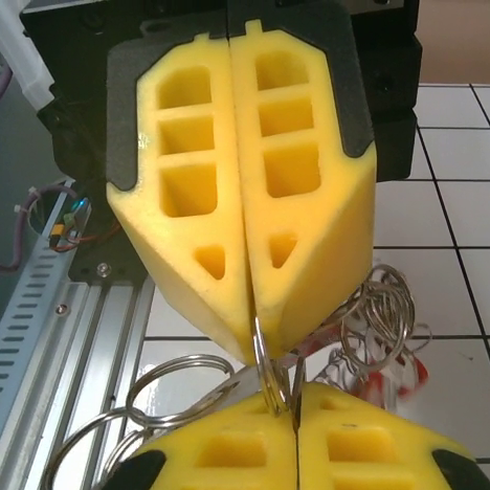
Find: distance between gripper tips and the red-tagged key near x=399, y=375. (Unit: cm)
26.7 cm
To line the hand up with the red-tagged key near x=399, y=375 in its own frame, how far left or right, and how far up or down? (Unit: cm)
right 8.8 cm, then down 16.6 cm
